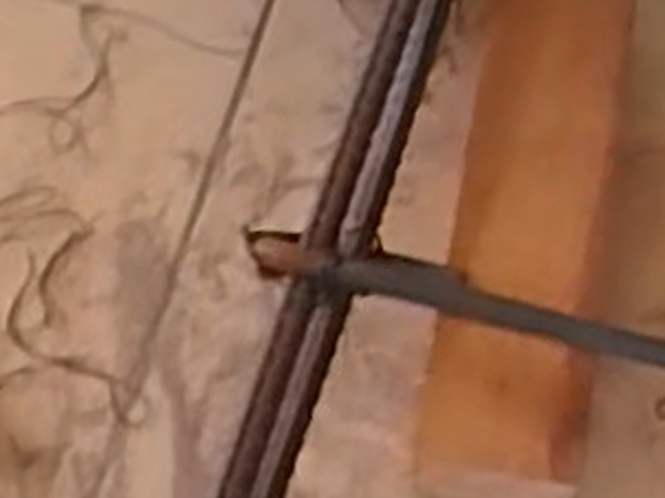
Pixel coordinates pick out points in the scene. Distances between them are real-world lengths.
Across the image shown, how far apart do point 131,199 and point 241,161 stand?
0.05 metres

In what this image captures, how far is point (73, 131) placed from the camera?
602 mm

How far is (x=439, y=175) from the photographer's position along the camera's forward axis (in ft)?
1.96

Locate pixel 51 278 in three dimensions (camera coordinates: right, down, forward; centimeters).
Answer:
(-10.8, 1.1, 56.9)

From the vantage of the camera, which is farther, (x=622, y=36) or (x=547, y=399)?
(x=622, y=36)

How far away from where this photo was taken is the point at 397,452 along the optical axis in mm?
538

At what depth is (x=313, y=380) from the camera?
1.629ft

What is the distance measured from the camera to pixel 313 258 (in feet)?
1.42

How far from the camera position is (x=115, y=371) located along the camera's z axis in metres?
0.55

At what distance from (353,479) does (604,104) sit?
175 millimetres

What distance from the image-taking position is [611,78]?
57.3 cm

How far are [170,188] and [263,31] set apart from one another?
0.283 ft

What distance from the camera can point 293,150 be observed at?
1.963 feet

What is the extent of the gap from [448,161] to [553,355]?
12.6cm

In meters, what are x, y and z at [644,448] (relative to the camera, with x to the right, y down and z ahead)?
(0.115, 0.074, 0.537)

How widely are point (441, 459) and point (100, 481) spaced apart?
12.3cm

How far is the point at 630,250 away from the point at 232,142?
0.553 ft

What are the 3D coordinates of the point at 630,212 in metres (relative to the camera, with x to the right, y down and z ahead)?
(0.123, -0.015, 0.593)

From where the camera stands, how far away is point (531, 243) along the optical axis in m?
0.53
